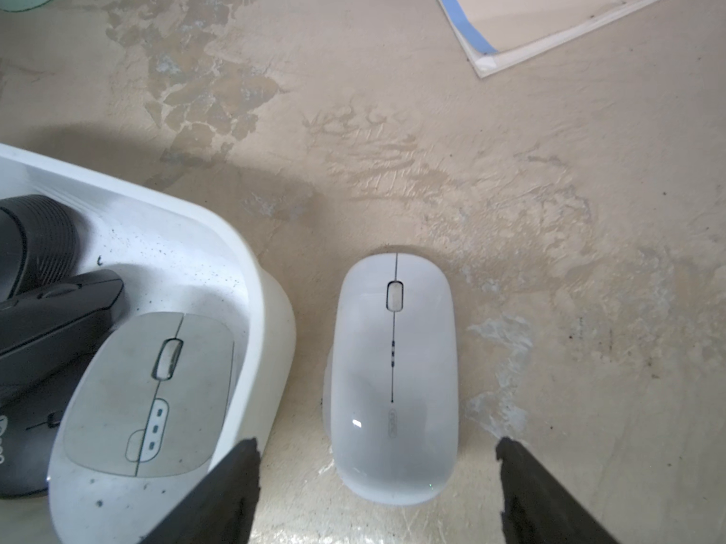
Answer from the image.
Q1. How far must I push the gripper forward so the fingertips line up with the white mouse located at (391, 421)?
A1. Roughly 1.3 inches.

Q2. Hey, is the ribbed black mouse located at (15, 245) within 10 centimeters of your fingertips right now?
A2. No.

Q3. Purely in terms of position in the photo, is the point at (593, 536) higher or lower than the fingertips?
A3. Lower.

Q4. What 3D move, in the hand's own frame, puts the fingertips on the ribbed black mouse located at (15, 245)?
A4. 8.1 inches left / 0.9 inches up / 4.1 inches forward.

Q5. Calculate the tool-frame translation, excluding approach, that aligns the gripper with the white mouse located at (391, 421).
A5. 0.2 inches right / 0.9 inches down.

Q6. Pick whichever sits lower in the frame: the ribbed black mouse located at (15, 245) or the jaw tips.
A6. The jaw tips.

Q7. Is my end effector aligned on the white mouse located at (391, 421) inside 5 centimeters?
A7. Yes.

